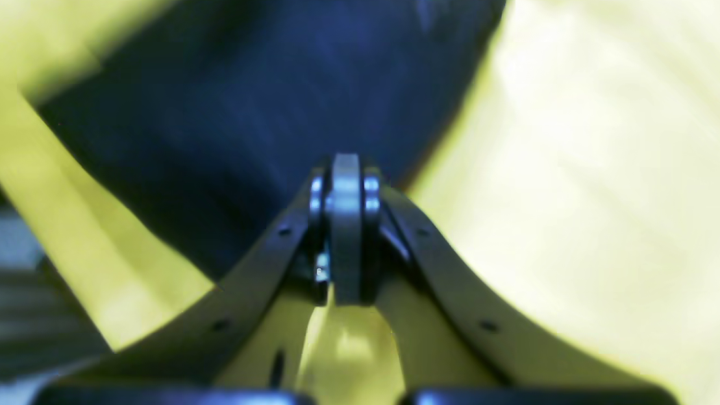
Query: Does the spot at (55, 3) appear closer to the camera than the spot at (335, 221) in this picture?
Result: No
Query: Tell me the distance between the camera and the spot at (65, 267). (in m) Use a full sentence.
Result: The spot at (65, 267) appears at a camera distance of 0.232 m.
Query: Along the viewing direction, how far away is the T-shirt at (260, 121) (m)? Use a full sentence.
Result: The image puts the T-shirt at (260, 121) at a depth of 0.248 m.
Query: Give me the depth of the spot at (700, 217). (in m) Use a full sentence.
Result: Looking through the camera, the spot at (700, 217) is about 0.252 m away.
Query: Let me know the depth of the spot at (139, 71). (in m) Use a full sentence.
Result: The z-distance from the camera to the spot at (139, 71) is 0.250 m.
